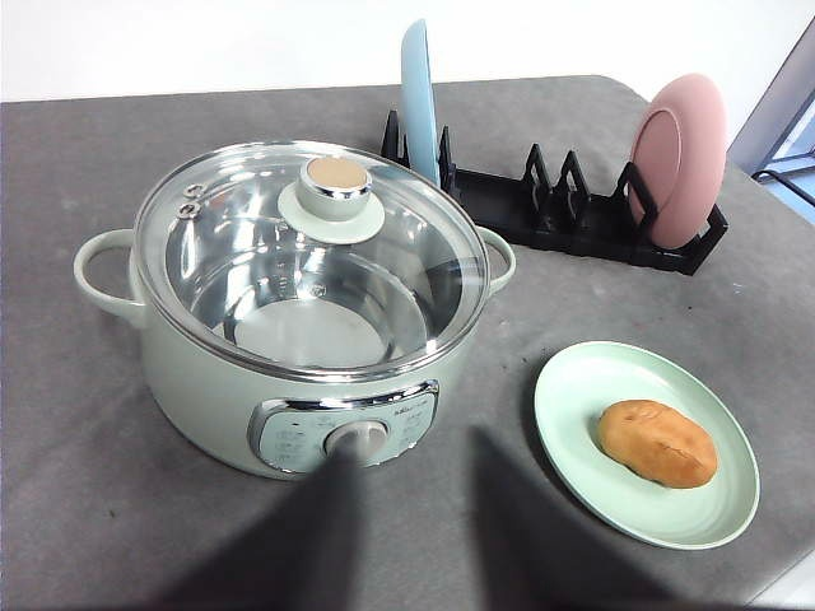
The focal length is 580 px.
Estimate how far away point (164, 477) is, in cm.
40.9
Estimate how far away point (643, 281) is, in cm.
70.3
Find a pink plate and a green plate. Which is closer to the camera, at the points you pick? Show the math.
Pink plate: at (678, 152), depth ≈ 62.5 cm
Green plate: at (590, 376), depth ≈ 56.7 cm
Compare the depths: 56.7 < 62.5
Answer: green plate
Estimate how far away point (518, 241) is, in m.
0.694
